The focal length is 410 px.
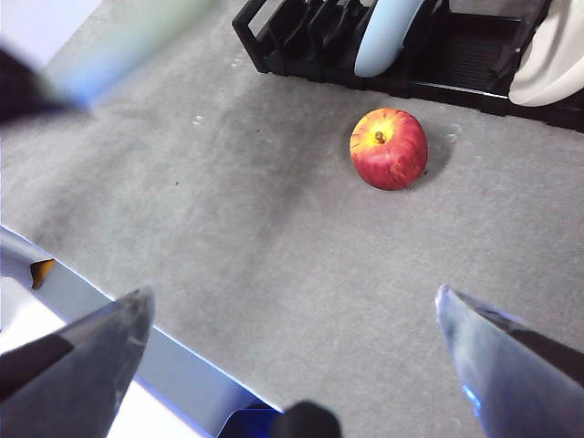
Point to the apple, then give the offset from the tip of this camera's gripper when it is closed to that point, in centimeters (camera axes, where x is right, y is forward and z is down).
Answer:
(390, 148), offset (7.9, 22.3, -8.6)

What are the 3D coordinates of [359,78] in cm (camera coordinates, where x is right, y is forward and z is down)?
(6.9, 46.8, -15.8)

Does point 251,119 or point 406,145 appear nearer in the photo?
point 406,145

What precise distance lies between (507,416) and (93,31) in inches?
36.13

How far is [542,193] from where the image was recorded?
35.6 centimetres

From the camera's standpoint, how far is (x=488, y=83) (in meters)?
0.407

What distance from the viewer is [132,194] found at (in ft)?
1.760

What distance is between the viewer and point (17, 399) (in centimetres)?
7.3

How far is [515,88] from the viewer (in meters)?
0.375

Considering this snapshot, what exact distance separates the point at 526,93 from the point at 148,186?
0.435 metres

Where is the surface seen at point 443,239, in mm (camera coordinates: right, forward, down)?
(128, 368, 20)

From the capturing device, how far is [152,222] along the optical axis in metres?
0.501

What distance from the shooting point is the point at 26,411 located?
7.6cm

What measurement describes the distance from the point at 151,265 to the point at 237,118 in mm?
215

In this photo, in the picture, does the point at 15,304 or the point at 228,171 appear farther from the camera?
the point at 15,304

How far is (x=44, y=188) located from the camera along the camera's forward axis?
0.610 meters

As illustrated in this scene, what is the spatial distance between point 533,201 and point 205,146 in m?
0.375

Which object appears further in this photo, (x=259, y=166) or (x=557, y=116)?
(x=259, y=166)
